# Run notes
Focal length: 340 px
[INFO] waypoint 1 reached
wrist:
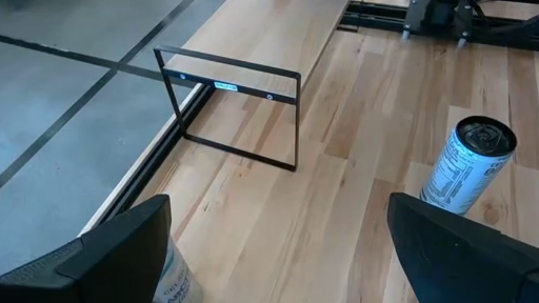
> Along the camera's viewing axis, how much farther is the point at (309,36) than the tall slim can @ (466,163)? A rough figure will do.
Around 142 mm
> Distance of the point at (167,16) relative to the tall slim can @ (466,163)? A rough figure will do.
Around 2571 mm
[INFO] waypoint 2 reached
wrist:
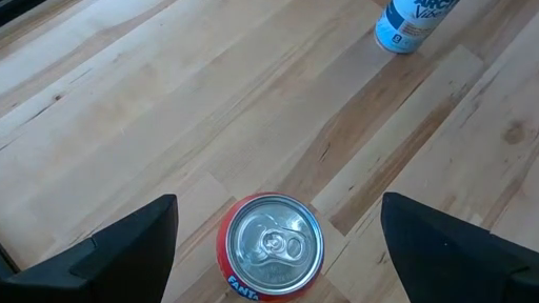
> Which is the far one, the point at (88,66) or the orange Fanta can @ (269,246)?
The point at (88,66)
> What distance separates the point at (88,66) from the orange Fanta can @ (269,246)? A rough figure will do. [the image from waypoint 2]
Around 282 mm
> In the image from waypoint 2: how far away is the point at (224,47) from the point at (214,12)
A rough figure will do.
Around 51 mm
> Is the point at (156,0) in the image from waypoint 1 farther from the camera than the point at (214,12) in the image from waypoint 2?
Yes
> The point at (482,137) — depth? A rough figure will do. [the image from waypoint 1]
Around 346 mm
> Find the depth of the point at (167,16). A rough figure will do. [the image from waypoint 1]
Around 2505 mm
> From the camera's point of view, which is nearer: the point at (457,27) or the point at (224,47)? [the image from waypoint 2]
The point at (224,47)
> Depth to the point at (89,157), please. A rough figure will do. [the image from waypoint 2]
Around 310 mm
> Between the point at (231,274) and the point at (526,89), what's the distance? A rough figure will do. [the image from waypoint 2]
Around 413 mm
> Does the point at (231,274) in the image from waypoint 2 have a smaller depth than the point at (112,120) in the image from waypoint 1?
Yes
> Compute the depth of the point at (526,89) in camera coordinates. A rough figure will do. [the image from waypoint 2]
Around 409 mm
